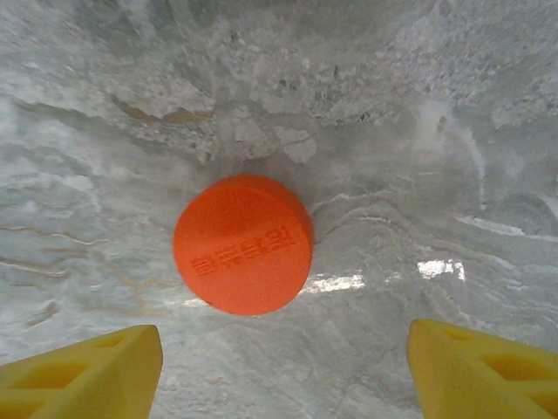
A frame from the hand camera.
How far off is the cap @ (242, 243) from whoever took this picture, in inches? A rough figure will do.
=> 5 inches
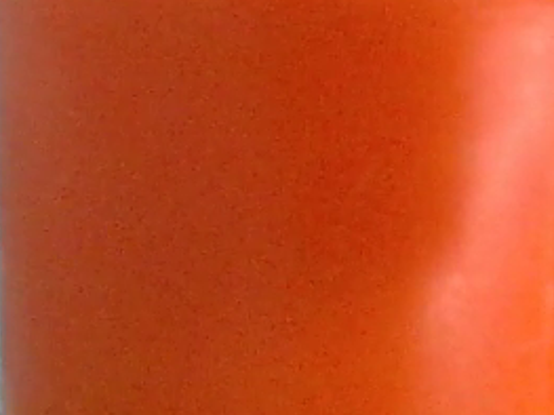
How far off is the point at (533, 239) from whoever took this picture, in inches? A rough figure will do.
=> 2 inches
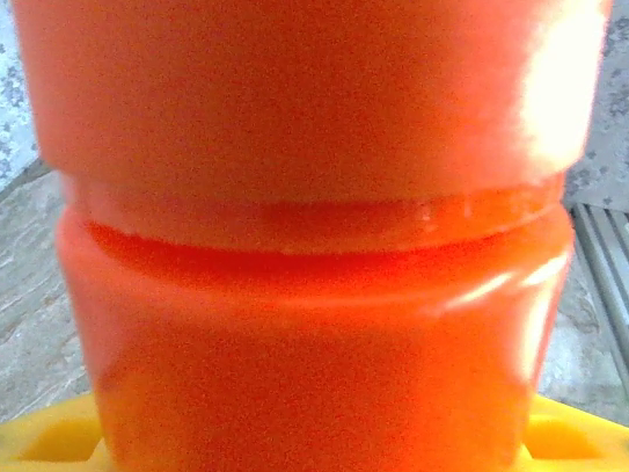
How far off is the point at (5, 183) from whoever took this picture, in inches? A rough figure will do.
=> 21 inches
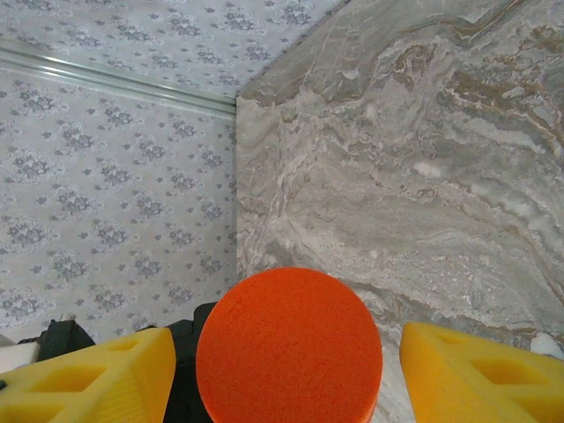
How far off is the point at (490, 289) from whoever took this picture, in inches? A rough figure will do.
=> 12 inches
